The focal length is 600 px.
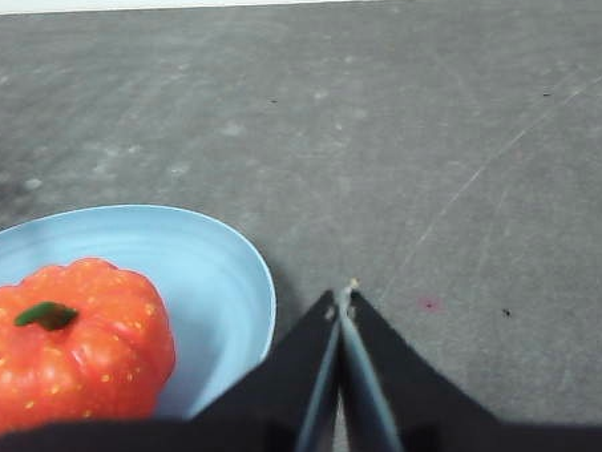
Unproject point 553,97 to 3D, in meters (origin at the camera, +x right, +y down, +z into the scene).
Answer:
(0.199, -0.101, 0.458)

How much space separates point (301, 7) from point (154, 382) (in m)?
0.588

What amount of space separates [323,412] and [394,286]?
21.5cm

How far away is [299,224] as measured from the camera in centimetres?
36.3

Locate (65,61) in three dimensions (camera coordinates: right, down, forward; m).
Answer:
(-0.245, -0.172, 0.639)

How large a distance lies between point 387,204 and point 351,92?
0.170 metres

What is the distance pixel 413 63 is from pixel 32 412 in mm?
439

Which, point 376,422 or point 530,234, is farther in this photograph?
point 530,234

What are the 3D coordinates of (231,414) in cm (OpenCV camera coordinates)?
(-0.9, 2.4, 8.1)

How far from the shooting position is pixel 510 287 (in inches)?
11.75

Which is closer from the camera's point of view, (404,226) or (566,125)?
(404,226)

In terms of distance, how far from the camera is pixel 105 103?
1.768 ft

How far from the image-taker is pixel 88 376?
216mm

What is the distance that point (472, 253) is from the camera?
0.322 metres

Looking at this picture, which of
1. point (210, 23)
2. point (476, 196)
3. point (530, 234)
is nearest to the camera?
point (530, 234)

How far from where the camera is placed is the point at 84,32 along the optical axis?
0.714 meters

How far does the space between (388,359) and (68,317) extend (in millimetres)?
165

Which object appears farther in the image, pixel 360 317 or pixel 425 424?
pixel 360 317

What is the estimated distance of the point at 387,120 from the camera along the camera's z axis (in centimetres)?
45.7

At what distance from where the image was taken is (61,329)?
22.8cm

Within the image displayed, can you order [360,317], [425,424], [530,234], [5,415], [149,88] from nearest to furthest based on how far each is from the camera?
1. [425,424]
2. [360,317]
3. [5,415]
4. [530,234]
5. [149,88]

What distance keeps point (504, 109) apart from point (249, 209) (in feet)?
0.710

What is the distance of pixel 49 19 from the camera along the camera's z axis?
77.8 centimetres
